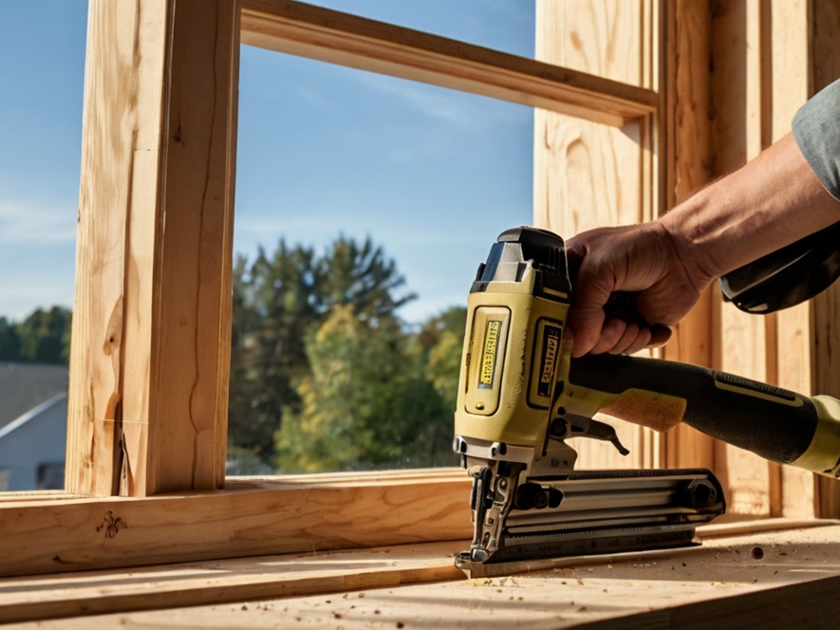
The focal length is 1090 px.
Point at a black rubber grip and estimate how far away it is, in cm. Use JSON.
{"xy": [712, 402], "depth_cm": 87.8}
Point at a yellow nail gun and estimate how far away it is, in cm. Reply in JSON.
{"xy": [566, 402], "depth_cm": 82.5}
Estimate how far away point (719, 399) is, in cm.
87.8
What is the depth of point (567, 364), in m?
0.82
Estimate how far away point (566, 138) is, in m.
1.18
